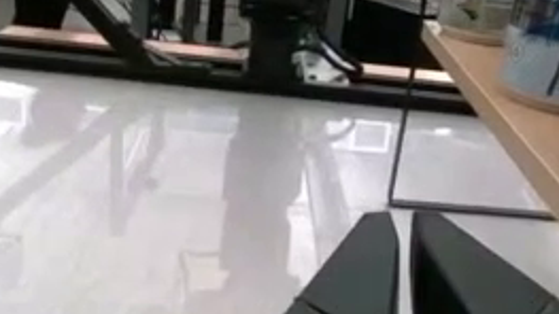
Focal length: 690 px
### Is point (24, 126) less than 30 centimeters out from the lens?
No

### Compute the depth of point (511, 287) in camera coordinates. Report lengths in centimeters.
7.6 centimeters

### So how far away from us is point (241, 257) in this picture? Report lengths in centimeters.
43.0 centimeters

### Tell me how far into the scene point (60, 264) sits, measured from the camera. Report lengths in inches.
16.0 inches

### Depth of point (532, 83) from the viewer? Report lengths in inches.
12.2 inches

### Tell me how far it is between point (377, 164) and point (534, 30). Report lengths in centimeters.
28.7 centimeters

